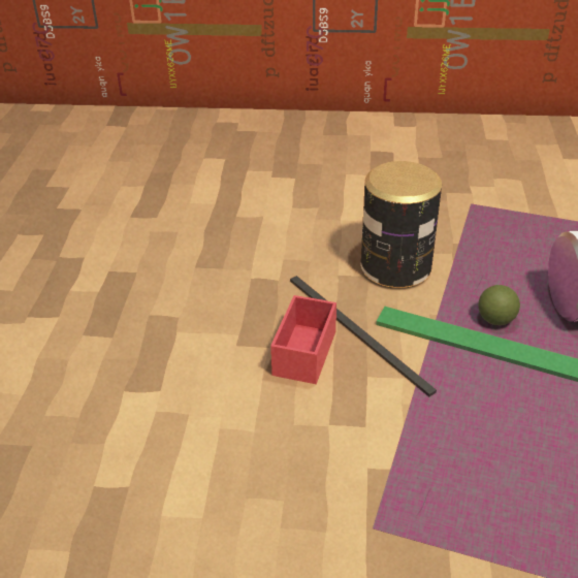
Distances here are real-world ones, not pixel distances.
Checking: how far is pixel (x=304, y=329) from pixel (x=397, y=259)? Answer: 11.6 centimeters.
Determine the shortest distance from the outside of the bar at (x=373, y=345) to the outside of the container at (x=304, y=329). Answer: 1.1 centimeters.
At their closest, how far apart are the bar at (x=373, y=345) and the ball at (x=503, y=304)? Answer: 9.5 centimeters.
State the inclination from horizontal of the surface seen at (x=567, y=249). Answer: 90 degrees.
